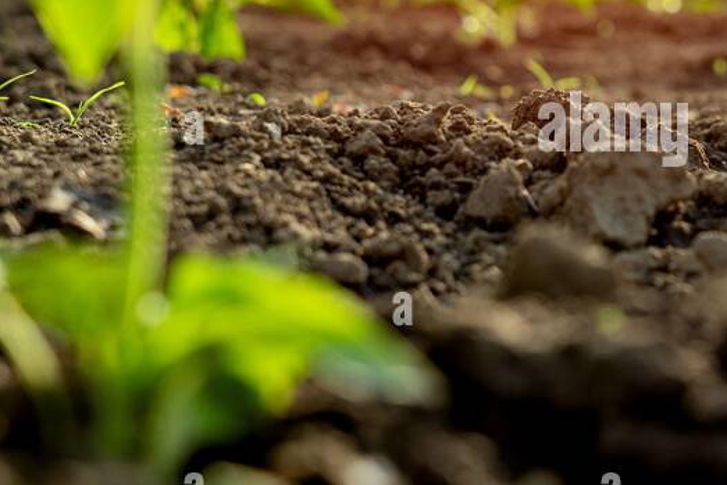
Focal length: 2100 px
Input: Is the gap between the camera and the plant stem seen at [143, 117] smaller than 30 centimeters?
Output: No
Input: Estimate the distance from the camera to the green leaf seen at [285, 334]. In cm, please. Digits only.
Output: 52.7
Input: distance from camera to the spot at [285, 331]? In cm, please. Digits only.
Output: 52.7
